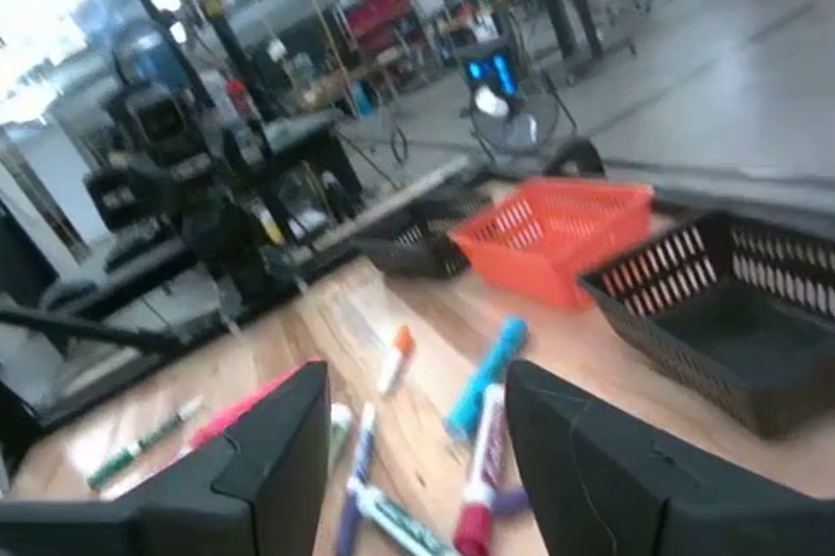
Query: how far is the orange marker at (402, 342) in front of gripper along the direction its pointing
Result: ~35.7 centimetres
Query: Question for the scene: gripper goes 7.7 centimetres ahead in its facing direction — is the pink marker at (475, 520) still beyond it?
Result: yes
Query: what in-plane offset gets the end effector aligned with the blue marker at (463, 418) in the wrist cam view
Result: right: 5.5 centimetres, down: 16.2 centimetres
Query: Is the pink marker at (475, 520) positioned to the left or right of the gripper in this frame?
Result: right
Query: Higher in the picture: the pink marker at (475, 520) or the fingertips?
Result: the fingertips
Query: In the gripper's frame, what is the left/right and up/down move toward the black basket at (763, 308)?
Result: right: 23.8 centimetres, down: 8.2 centimetres
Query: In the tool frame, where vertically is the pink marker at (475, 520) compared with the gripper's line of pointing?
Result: down: 16.6 centimetres
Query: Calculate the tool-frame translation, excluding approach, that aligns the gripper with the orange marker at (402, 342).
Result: right: 2.3 centimetres, down: 17.3 centimetres
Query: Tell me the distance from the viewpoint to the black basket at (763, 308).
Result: ~34.6 centimetres
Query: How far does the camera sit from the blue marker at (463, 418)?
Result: ~37.5 centimetres
